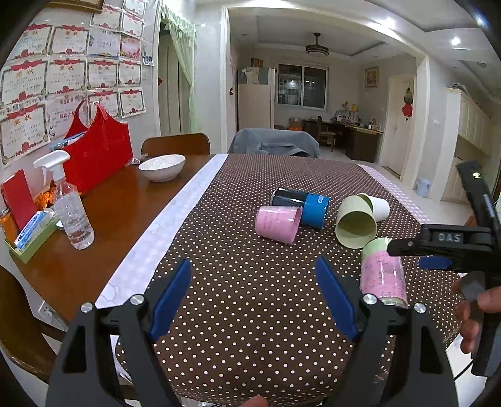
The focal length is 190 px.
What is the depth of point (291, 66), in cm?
395.7
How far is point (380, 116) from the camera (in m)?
3.173
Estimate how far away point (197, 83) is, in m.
2.019
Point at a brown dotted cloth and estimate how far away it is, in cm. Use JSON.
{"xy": [253, 328], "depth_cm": 19.8}
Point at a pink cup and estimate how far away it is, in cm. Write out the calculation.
Location: (275, 222)
Edge pixels: (273, 239), (281, 206)
Apparent span = √((281 - 273)² + (239 - 206)²) = 34 px
True span ≈ 5.8 cm
Distance from the camera = focal length × true span / apparent span = 190 × 5.8 / 34 = 32.4 cm
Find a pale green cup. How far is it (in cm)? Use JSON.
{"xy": [355, 222], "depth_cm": 33.3}
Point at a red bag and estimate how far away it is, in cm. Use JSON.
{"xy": [103, 150], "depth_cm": 61.0}
